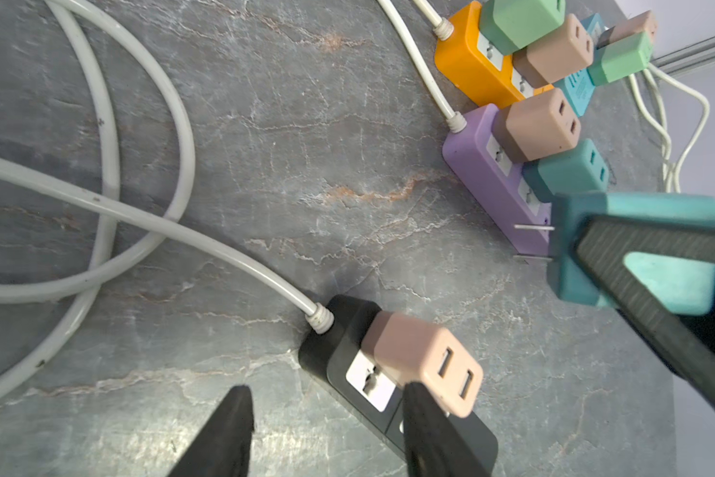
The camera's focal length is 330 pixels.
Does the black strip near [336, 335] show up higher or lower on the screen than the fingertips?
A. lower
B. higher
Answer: B
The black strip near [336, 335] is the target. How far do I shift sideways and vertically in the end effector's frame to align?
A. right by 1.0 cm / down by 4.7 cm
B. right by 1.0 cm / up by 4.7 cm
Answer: A
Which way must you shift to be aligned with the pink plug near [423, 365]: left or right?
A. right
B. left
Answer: A
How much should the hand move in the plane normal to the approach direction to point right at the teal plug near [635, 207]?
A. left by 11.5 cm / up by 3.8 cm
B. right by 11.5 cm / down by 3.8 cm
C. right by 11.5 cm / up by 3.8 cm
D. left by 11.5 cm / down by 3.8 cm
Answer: C
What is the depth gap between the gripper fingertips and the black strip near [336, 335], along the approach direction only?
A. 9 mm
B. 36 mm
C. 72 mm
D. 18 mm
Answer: C
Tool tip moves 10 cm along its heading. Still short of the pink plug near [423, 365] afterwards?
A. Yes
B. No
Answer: B
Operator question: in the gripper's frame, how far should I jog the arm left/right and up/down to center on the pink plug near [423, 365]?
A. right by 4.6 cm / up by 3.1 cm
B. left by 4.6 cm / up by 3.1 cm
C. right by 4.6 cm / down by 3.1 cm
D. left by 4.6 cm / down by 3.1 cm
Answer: C
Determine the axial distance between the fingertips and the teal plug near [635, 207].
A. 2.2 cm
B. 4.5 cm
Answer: B
